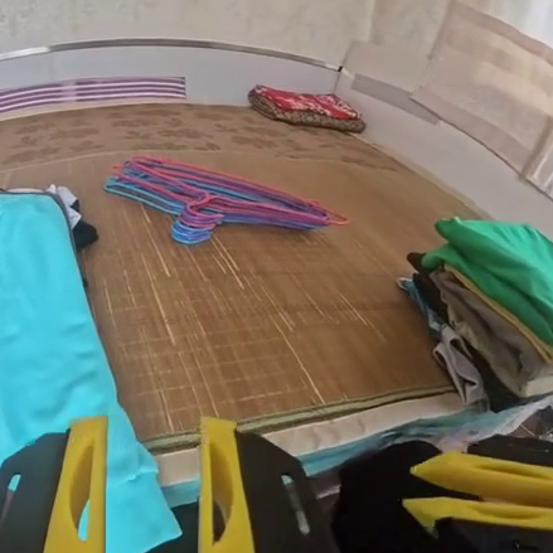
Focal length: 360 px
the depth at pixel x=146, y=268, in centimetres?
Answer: 55.8 centimetres or so.
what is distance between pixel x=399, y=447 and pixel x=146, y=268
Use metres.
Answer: About 0.449 metres, straight-line.
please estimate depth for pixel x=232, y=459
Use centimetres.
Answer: About 8.9 centimetres.
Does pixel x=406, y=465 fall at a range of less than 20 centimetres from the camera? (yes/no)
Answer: No
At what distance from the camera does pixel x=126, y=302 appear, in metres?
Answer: Its depth is about 0.477 metres.
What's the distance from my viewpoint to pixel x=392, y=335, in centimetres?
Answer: Somewhere near 58.7 centimetres.
